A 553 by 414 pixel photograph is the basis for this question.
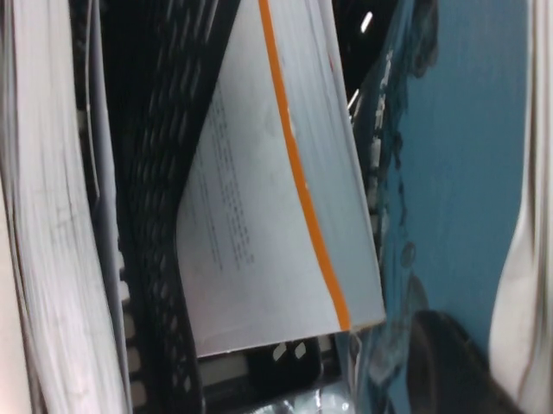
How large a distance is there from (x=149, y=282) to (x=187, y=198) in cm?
10.3

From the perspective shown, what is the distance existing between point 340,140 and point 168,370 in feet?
0.78

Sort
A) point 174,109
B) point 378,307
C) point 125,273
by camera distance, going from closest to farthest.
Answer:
point 378,307 → point 174,109 → point 125,273

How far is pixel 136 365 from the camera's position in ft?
1.19

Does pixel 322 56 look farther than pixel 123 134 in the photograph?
No

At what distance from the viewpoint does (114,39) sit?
0.34 meters

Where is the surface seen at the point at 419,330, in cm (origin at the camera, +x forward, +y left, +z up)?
(10.2, -2.9, -2.3)

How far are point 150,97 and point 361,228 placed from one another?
187 millimetres

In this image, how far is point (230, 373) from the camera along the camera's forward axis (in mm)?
392

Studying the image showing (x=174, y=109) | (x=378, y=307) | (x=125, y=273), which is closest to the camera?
(x=378, y=307)

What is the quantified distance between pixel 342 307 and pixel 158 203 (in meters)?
0.19

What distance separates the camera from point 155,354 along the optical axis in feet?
1.20

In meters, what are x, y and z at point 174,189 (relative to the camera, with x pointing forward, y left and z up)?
(0.293, 0.055, 0.014)

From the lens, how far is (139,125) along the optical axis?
32.9 centimetres

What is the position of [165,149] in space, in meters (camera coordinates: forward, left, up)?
(0.295, 0.061, 0.037)

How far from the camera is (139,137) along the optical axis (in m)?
0.33

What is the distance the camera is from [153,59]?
288mm

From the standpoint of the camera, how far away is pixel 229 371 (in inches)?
15.46

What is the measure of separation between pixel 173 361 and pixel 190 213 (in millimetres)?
110

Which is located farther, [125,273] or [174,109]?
[125,273]

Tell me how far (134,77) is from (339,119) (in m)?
0.20

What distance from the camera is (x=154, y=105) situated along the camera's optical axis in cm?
30.0
